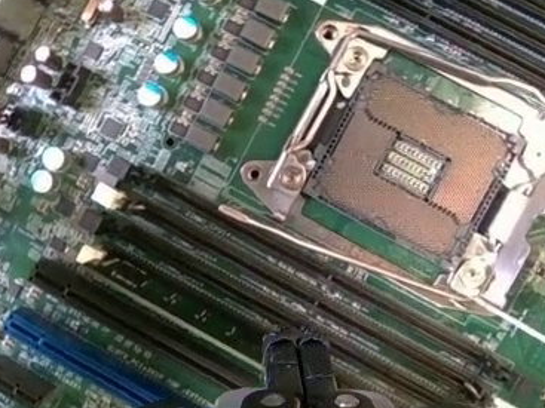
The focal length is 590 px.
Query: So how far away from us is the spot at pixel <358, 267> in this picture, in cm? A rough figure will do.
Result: 21 cm
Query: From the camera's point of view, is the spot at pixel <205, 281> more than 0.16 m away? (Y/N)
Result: Y
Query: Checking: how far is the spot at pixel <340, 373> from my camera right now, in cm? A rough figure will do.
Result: 20 cm
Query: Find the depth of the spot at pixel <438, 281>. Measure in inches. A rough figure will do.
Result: 8 in
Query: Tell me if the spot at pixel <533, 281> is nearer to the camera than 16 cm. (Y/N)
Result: N
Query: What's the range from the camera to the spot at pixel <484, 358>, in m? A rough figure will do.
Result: 0.20 m
